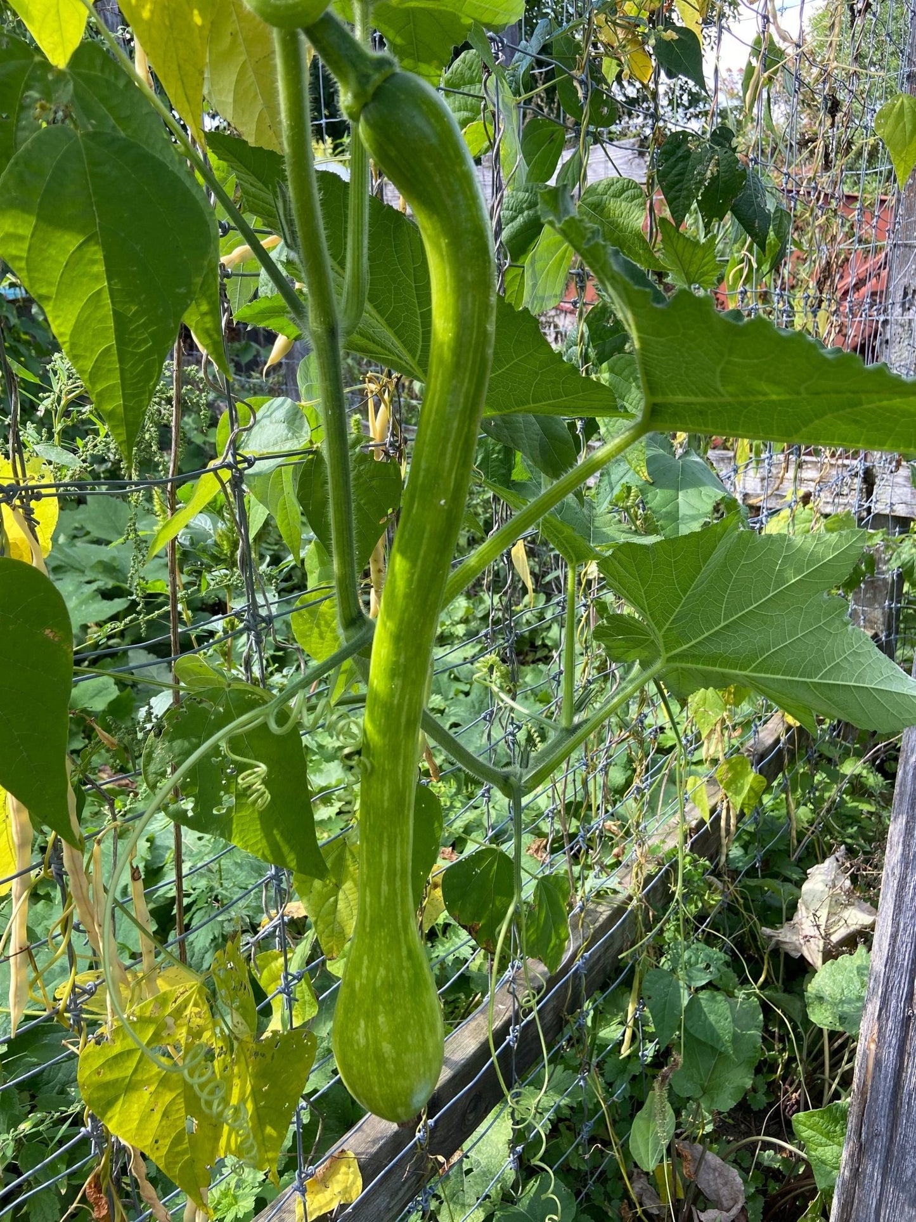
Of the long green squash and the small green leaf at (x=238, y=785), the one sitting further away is the small green leaf.
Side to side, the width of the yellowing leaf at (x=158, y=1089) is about 0.073 m.
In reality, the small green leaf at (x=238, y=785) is 0.075 m wide.
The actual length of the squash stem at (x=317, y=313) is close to 0.249 m.
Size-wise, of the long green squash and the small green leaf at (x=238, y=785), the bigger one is the long green squash.
